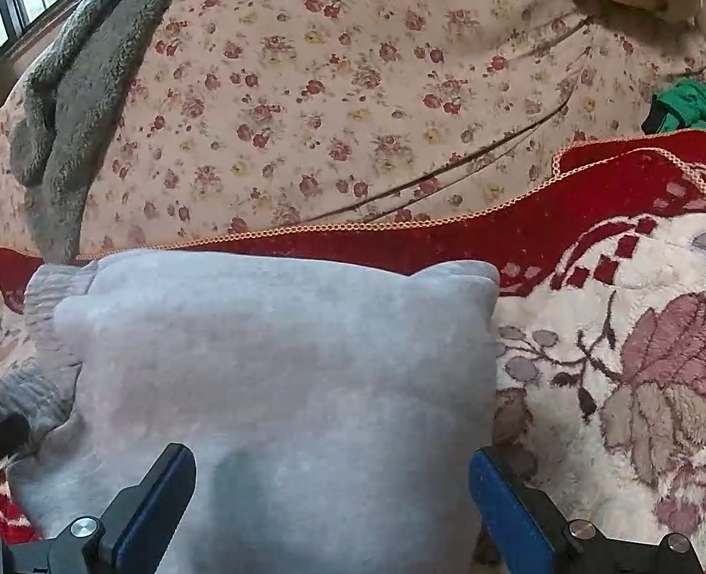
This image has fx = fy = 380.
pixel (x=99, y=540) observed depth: 0.054 meters
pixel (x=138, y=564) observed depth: 0.058 meters
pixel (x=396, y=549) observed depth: 0.107 meters
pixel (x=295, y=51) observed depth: 0.459 meters
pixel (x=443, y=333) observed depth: 0.155 meters
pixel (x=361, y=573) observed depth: 0.100 meters
